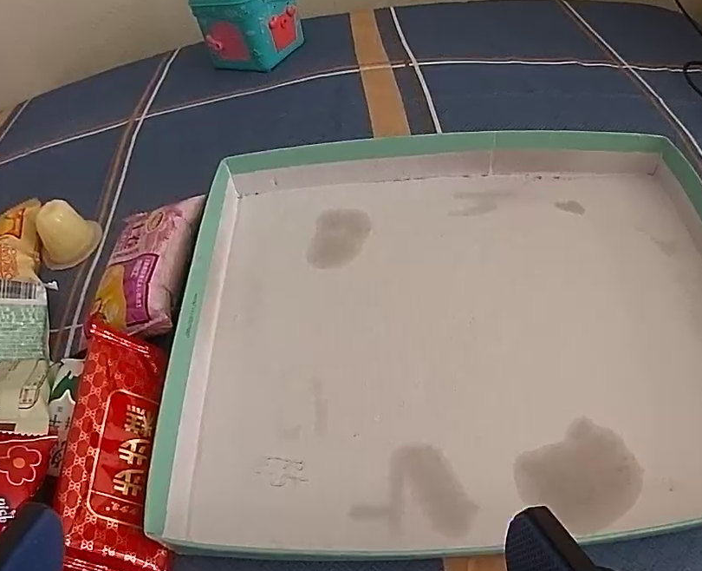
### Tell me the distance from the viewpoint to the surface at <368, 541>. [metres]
0.195 metres or so.

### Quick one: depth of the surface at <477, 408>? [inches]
It's about 9.0 inches away.

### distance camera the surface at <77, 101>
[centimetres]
It's roughly 49.7 centimetres from the lens.

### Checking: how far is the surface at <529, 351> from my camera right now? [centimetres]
Around 24.3 centimetres.

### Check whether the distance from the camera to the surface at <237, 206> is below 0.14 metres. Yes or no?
no

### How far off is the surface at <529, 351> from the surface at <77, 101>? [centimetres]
Straight line: 50.7 centimetres.

